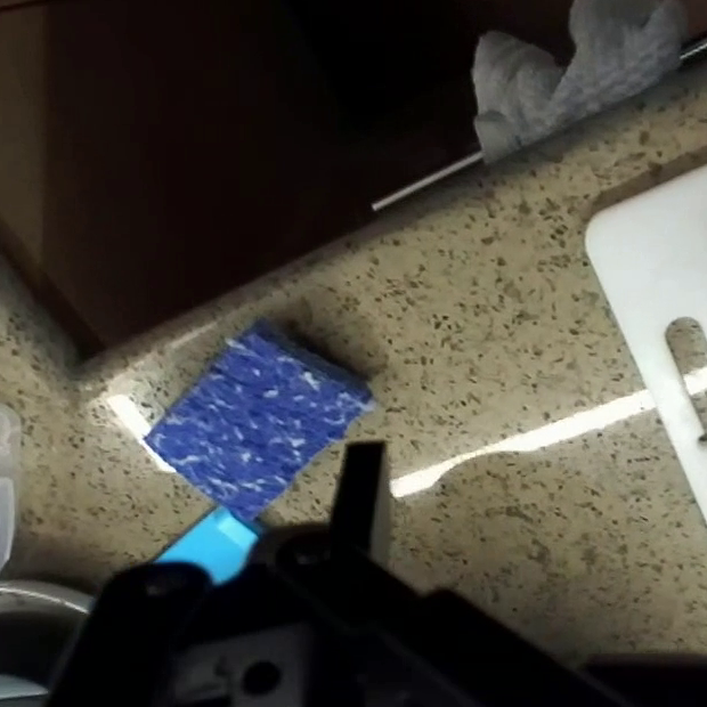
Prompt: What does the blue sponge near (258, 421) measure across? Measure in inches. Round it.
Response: 3

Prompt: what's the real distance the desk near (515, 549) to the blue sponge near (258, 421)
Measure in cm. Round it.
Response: 15

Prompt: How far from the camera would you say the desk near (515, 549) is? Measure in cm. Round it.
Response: 45

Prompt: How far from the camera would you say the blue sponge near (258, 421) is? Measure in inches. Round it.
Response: 16

